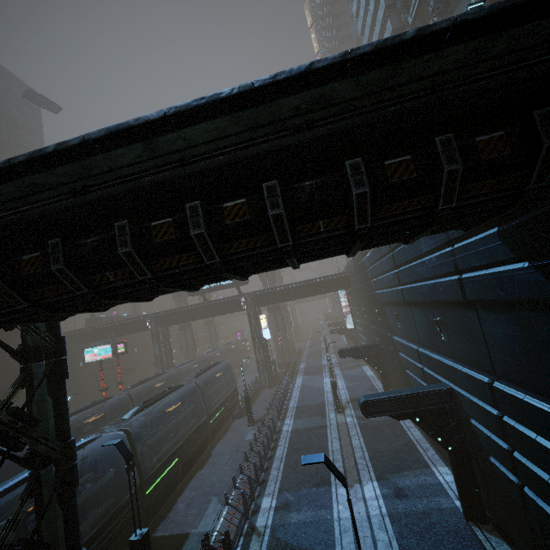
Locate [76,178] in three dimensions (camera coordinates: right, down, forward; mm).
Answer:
(-3493, -1697, 4828)

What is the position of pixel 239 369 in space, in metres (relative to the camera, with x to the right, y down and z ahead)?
(-7.29, 19.23, 56.19)

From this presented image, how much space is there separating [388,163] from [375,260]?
15383 millimetres

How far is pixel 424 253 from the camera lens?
1074 cm

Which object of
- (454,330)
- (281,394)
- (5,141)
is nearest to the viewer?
(454,330)

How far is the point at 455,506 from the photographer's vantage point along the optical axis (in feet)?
36.7

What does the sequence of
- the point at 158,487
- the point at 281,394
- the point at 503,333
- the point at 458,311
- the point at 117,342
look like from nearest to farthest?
1. the point at 503,333
2. the point at 458,311
3. the point at 158,487
4. the point at 281,394
5. the point at 117,342

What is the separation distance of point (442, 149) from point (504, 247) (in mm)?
3718

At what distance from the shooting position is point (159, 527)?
531 inches

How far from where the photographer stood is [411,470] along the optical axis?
13.9 meters

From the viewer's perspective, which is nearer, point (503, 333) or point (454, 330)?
point (503, 333)

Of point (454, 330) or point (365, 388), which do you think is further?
point (365, 388)

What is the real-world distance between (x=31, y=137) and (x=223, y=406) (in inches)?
2539

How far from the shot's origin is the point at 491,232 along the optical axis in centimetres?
656

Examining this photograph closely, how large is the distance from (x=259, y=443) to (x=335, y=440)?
5.07m

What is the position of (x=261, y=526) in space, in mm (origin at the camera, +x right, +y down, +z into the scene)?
(-591, 11162, 12211)

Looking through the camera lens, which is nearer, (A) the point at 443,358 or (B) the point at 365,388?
(A) the point at 443,358

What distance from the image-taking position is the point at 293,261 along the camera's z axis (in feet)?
18.2

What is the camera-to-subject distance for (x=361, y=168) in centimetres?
421

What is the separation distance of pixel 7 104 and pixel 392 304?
71.5m

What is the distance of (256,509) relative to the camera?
43.8ft

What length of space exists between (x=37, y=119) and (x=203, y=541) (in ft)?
246

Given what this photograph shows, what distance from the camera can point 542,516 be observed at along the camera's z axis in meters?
7.01
